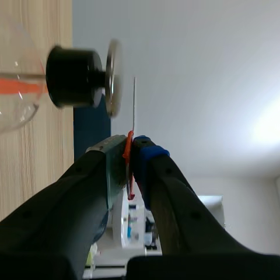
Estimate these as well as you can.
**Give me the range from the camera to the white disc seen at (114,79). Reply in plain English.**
The z-distance from the camera to the white disc seen at (114,79) is 0.139 metres.

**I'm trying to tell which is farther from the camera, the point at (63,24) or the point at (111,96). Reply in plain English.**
Of the point at (63,24) and the point at (111,96), the one farther from the camera is the point at (63,24).

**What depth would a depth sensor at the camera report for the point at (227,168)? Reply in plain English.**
The depth at the point at (227,168) is 2.593 metres.

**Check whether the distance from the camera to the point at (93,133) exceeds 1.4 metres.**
no

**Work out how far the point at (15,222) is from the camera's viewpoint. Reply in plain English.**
From the look of it, the point at (15,222) is 0.062 metres from the camera.

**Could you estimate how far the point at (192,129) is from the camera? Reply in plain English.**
The point at (192,129) appears at a camera distance of 1.861 metres.

